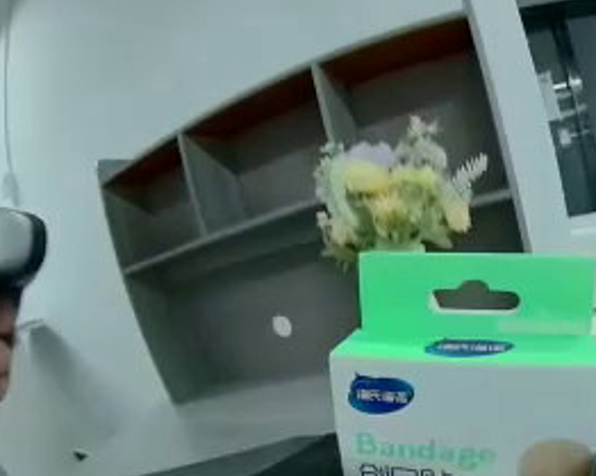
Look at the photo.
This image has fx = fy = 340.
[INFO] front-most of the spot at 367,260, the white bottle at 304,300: not in this picture
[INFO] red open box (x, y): can't see any red open box
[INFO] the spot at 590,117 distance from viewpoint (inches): 93.1
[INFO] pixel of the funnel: not found
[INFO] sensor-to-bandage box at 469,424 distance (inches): 2.4
